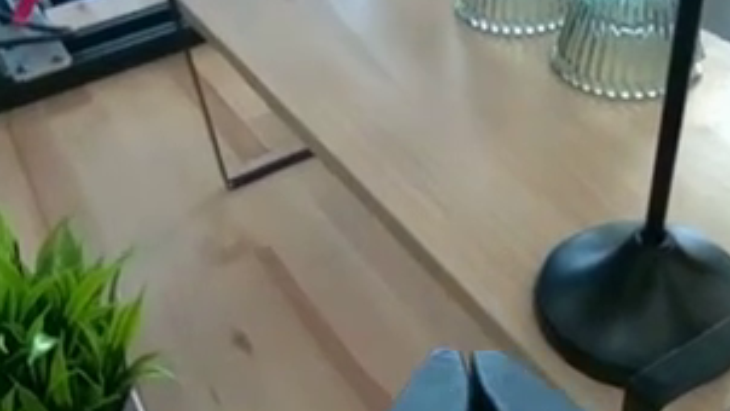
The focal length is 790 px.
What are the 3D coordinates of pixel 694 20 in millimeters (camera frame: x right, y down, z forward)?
(78, -44, 185)

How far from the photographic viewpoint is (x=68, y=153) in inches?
24.93

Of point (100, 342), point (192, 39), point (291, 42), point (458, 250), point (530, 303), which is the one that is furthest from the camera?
point (192, 39)

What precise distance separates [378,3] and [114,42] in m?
0.381

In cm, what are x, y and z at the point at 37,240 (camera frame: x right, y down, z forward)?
(-22.3, 2.5, 54.9)

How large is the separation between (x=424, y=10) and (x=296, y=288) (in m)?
0.180

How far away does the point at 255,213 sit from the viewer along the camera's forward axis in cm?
54.5

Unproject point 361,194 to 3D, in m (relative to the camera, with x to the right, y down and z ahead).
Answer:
(-0.001, -0.004, 0.319)

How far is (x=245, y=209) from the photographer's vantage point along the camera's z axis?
1.808 ft

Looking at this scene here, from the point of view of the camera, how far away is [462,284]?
0.869 ft

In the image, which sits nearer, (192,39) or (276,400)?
(276,400)

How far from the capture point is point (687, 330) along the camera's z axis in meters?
0.219

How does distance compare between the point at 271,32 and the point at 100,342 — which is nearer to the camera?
the point at 100,342

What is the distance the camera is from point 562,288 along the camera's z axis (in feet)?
0.793

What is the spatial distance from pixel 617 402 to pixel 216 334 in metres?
0.288

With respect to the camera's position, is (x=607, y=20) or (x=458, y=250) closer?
(x=458, y=250)

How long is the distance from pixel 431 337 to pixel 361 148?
0.148m

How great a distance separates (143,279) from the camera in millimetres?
506

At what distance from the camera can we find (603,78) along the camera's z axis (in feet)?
1.130

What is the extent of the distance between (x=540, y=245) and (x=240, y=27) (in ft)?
0.762

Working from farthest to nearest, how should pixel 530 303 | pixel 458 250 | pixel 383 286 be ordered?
pixel 383 286 > pixel 458 250 > pixel 530 303

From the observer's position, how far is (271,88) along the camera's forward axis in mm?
382

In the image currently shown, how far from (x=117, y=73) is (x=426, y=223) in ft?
1.692
